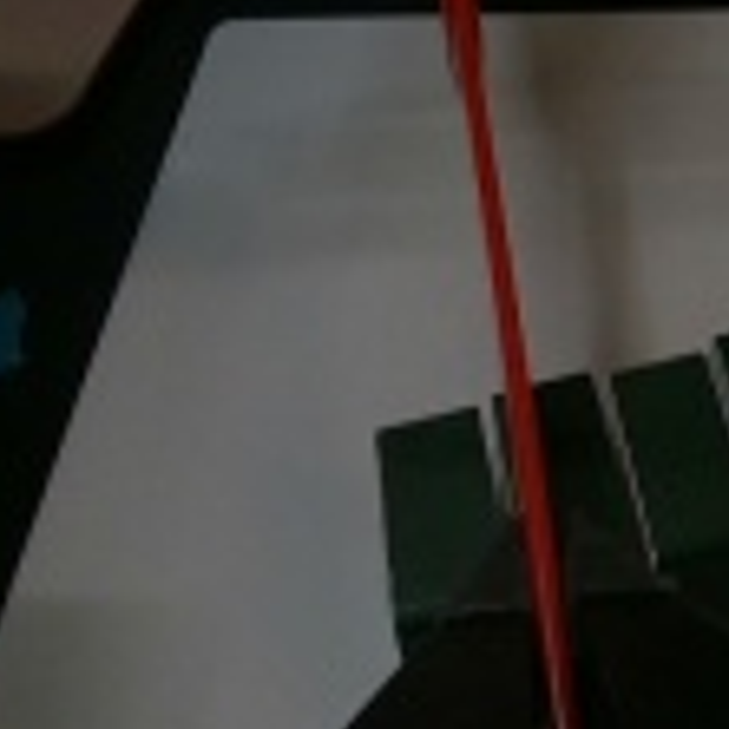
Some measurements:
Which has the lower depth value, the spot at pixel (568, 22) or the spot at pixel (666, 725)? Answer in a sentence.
That's the spot at pixel (666, 725).
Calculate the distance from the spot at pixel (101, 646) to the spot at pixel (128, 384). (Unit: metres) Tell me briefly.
Best guess: 0.055 m.
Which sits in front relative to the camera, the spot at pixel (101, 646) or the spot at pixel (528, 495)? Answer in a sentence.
The nearer one is the spot at pixel (528, 495).
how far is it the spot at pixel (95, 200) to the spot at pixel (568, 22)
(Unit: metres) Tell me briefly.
Roughly 0.140 m in a straight line.
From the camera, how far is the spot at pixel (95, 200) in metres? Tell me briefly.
0.295 m or so.
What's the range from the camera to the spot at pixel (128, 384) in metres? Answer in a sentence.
Its depth is about 0.252 m.
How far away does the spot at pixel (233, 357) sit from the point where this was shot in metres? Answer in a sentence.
Its depth is about 0.250 m.
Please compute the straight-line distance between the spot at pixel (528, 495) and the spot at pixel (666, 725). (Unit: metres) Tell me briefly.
About 0.041 m.
